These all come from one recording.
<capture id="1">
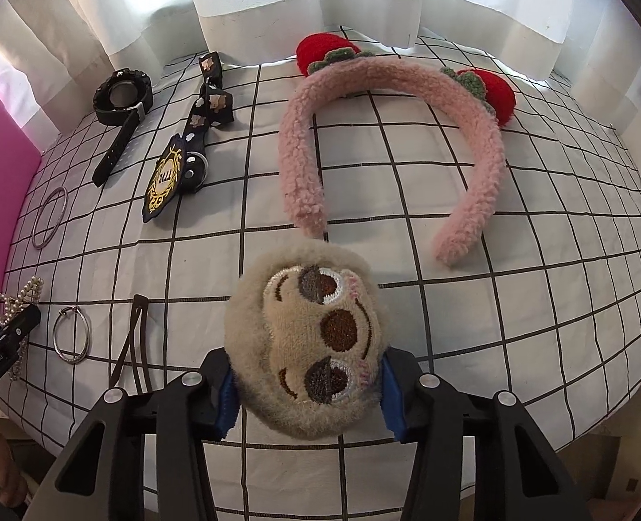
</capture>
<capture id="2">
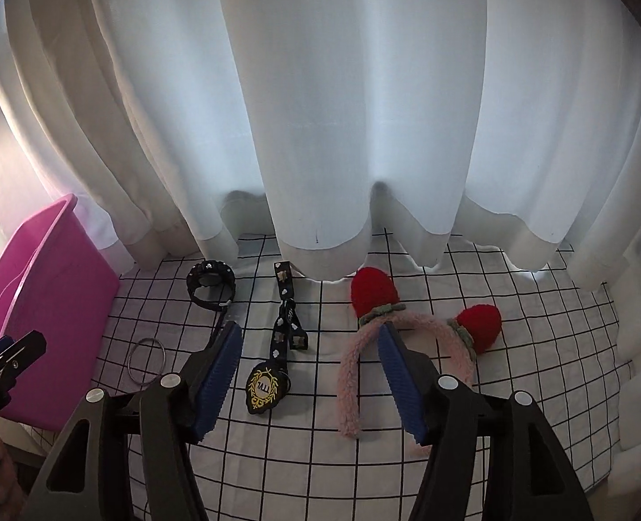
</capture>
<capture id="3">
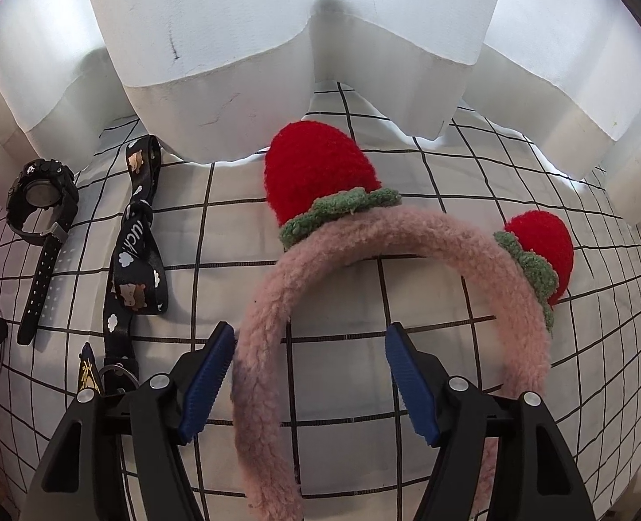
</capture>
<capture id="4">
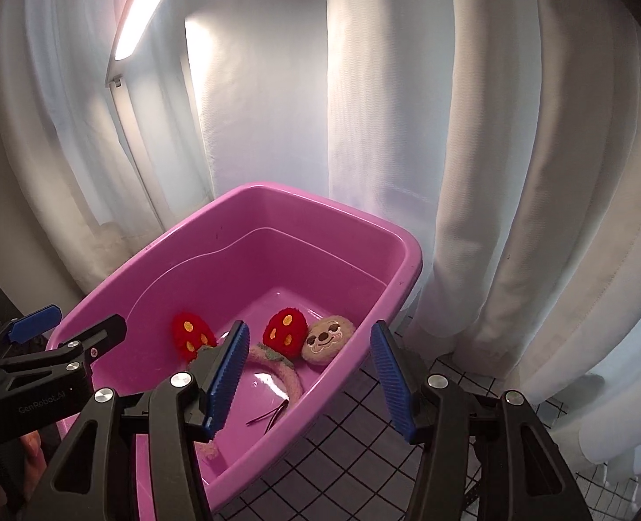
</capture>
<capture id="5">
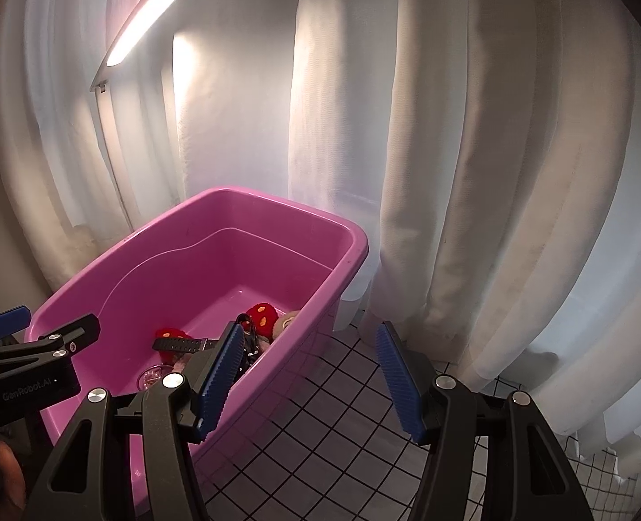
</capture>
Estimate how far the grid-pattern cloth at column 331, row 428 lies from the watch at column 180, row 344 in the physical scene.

~221 millimetres

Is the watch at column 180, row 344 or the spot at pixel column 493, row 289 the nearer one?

the spot at pixel column 493, row 289

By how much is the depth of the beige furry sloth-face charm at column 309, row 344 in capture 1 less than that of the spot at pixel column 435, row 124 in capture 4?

88 millimetres

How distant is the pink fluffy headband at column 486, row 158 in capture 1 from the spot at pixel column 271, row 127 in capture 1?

~149 millimetres

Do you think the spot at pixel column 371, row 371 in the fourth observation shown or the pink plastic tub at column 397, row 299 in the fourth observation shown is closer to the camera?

the pink plastic tub at column 397, row 299 in the fourth observation shown

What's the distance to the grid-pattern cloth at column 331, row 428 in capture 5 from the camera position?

~299 millimetres

